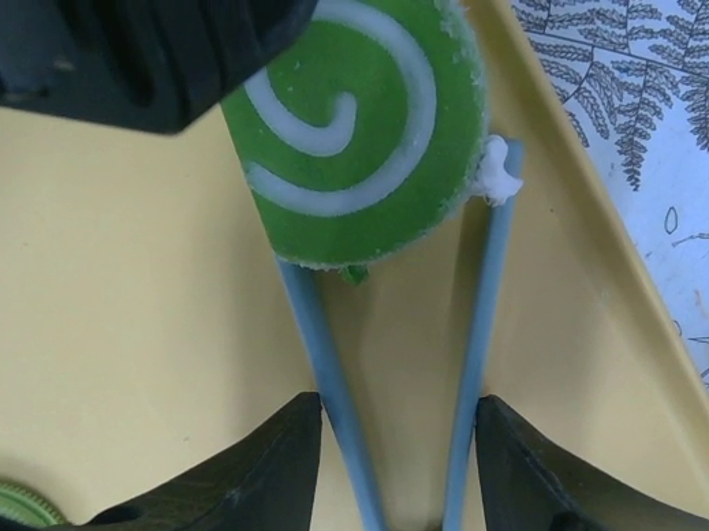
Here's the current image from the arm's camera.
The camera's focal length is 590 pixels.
Q1. Find the left/right offset of the green swirl roll pastry at (357, 122) relative to the tips of the gripper.
A1. Something like 0.7 centimeters left.

Q2. Find the distance between the yellow tray at (59, 348) and the camera.
A2. It's 15.2 centimeters away.

Q3. side-to-side offset of the yellow tray at (59, 348) from fingertips
A3. That's 8.7 centimeters left.

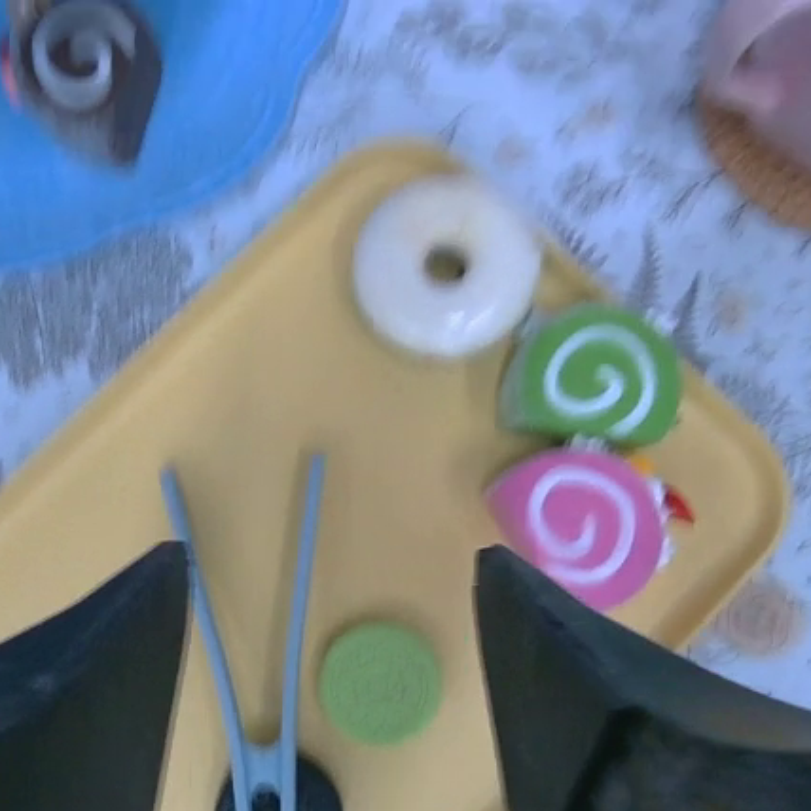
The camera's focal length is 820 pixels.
Q4. Find the left/right offset of the yellow tray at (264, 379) relative to the tips of the gripper.
A4. Something like 2.7 centimeters left.

Q5. Find the distance between the yellow tray and the camera.
A5. It's 32.2 centimeters away.

Q6. side-to-side offset of the green cookie at (592, 383) from fingertips
A6. That's 9.0 centimeters right.

